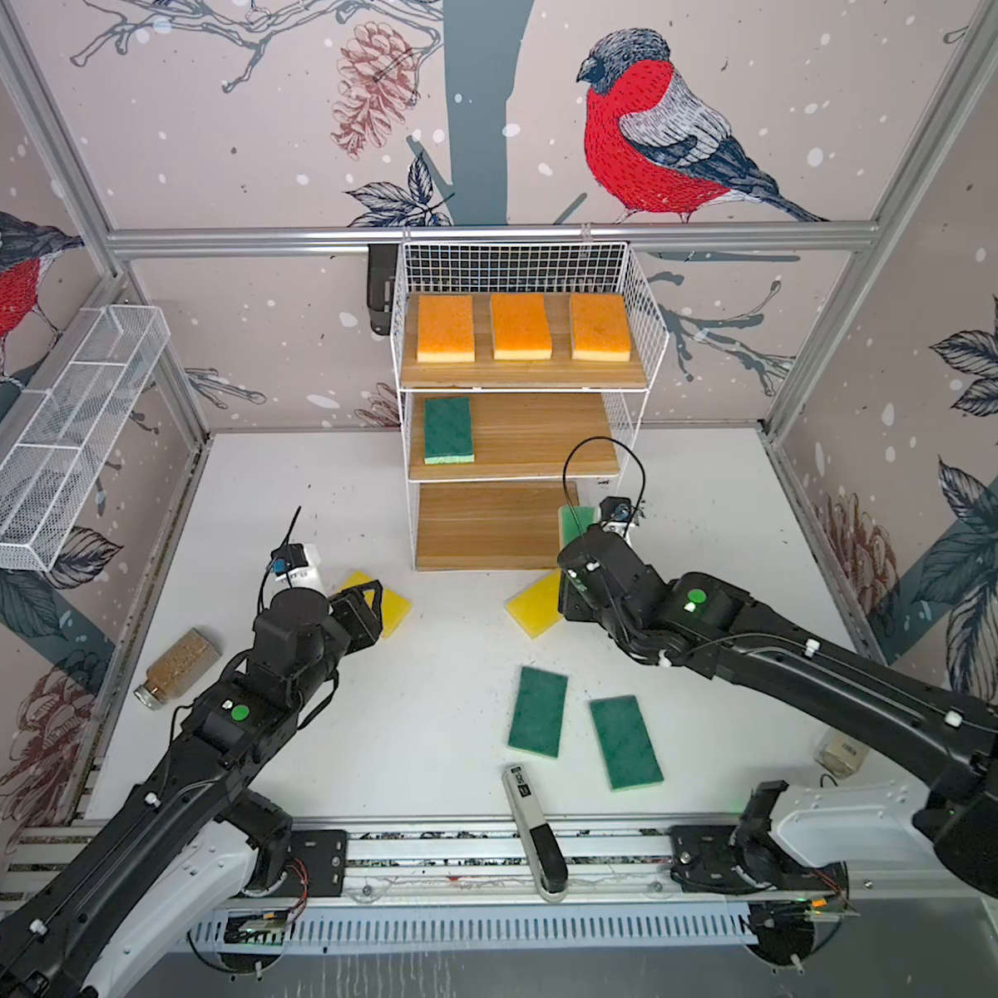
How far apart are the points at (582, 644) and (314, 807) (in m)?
0.444
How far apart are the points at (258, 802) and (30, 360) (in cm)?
64.8
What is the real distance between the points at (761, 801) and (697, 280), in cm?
79.1
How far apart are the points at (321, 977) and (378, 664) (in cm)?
37.2
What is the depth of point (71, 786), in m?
0.860
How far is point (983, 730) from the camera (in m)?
0.418
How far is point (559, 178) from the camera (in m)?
0.911
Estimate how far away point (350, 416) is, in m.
1.258
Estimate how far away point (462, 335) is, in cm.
73.7
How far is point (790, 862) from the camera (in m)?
0.627
